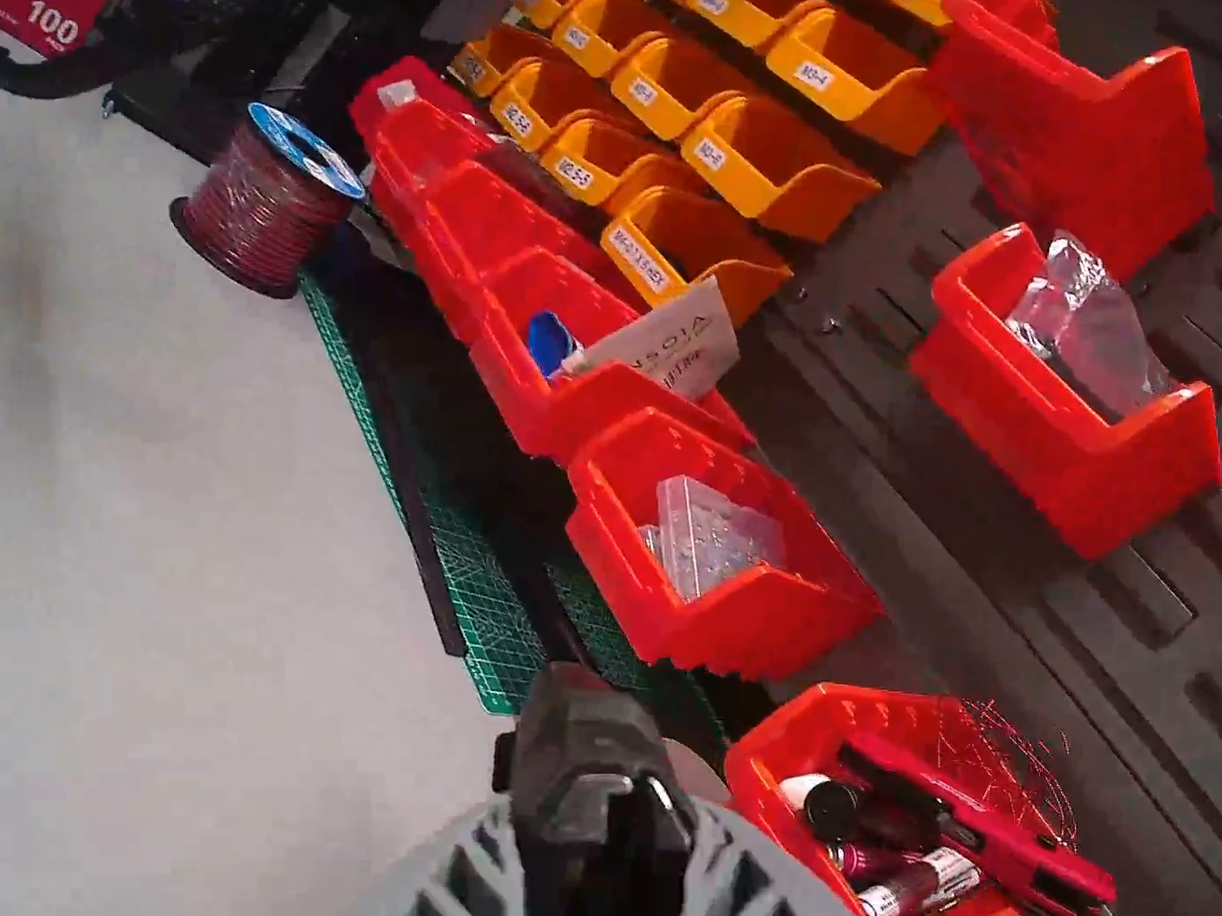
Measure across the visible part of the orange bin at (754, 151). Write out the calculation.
Physical size ~ 11.2 cm
Edges: (707, 114), (841, 222)
Size in pixels = sqrt((841 - 707)**2 + (222 - 114)**2) = 172 px
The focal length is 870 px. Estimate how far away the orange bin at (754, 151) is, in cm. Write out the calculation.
Depth = focal length * physical size / size in pixels = 870 * 11.2 / 172 = 56.7 cm
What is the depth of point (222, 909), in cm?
24.9
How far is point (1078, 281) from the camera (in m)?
0.344
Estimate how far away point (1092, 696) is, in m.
0.420
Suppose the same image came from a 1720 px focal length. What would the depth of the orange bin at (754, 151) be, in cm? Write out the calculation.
Depth = focal length * physical size / size in pixels = 1720 * 11.2 / 172 = 112.0 cm
